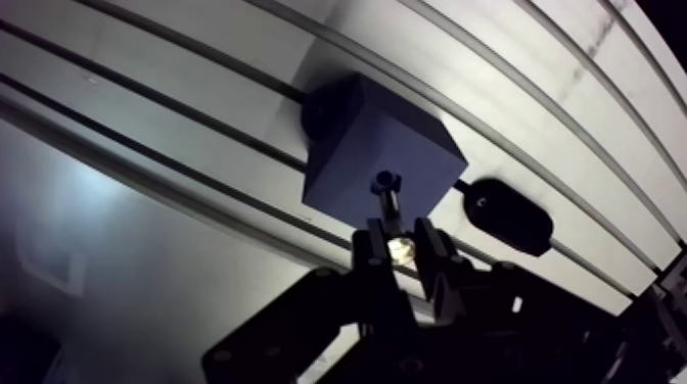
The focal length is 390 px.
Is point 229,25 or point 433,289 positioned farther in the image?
point 229,25

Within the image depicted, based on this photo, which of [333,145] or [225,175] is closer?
[333,145]

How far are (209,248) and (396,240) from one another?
219 mm

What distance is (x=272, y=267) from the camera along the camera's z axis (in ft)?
1.14

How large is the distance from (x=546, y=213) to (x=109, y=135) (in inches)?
15.39

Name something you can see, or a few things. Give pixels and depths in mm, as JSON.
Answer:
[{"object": "blue block", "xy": [358, 143], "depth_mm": 218}, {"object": "bolt", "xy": [392, 212], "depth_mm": 188}]

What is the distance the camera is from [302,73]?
0.27 metres

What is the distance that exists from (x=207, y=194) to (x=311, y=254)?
108mm

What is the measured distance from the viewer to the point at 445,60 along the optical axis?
257 millimetres

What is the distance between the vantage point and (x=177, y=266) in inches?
13.78

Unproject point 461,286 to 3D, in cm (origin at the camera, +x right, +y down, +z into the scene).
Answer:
(4.2, 2.8, 11.6)

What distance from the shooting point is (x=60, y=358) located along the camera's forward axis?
1.459 feet

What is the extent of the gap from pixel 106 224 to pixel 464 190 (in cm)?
32.4

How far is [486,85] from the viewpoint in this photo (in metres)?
0.27

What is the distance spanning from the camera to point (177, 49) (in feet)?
0.83

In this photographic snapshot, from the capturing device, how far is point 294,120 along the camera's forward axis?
0.28 meters

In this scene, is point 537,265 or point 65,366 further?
point 65,366

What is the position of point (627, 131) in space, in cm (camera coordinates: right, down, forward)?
(27.1, -5.9, 27.8)
